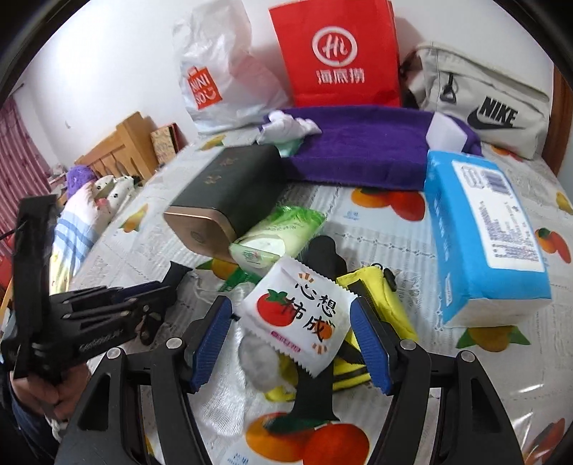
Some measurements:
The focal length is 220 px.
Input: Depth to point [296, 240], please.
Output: 16.5 centimeters from the camera.
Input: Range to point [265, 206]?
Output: 21.9 centimeters or so.
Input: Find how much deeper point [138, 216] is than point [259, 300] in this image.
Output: About 19.3 centimeters.
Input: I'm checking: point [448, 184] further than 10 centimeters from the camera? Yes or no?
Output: yes
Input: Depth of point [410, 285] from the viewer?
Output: The camera is 15.6 centimeters from point [410, 285].
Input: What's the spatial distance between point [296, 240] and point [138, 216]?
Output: That's roughly 30.7 centimeters.
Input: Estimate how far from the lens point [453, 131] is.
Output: About 19.3 centimeters.
